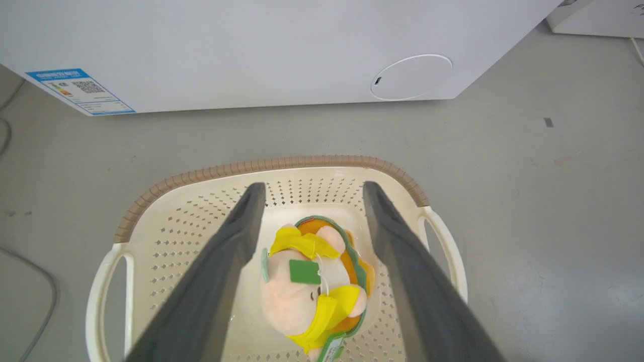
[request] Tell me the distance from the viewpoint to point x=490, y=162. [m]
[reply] That's 0.440 metres.
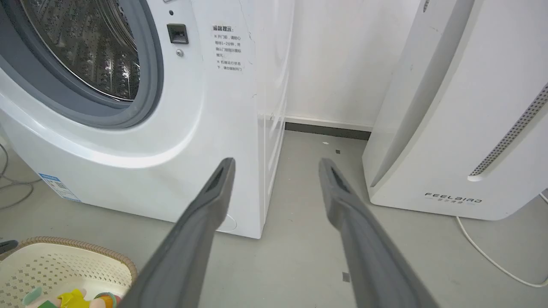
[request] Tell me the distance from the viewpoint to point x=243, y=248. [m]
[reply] That's 0.540 metres.
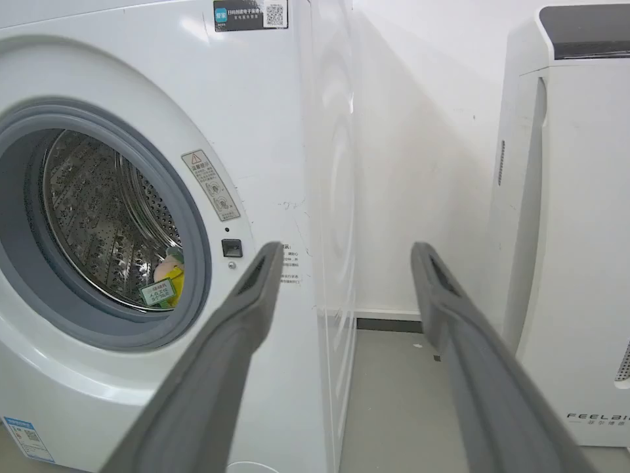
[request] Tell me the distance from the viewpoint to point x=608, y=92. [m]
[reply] That's 0.359 metres.
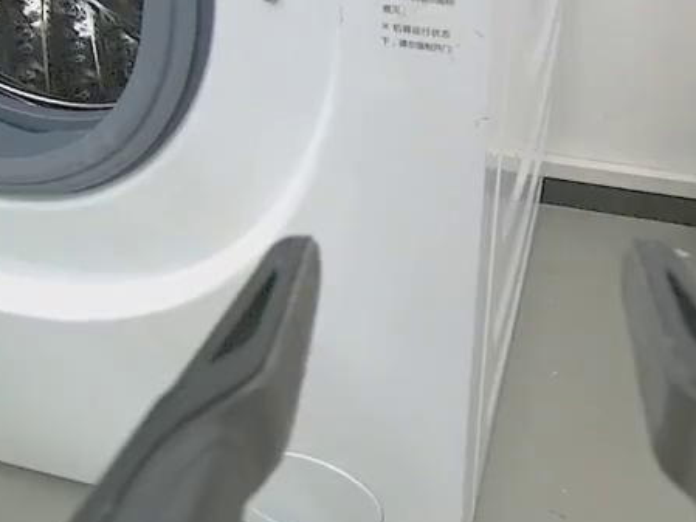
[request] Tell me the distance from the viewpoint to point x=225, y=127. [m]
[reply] That's 0.396 metres.
